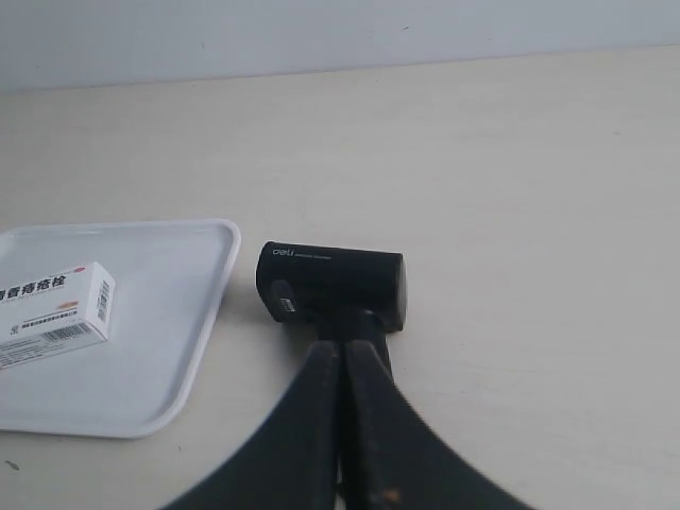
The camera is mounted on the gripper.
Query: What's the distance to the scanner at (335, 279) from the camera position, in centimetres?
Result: ~32.7 centimetres
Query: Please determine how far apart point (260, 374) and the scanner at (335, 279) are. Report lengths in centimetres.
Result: ~9.2 centimetres
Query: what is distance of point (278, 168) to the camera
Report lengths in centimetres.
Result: ~51.2 centimetres
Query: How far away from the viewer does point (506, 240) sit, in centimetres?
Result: ~40.0 centimetres
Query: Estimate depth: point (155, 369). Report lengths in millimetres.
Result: ~381 millimetres
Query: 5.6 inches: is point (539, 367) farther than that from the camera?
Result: yes
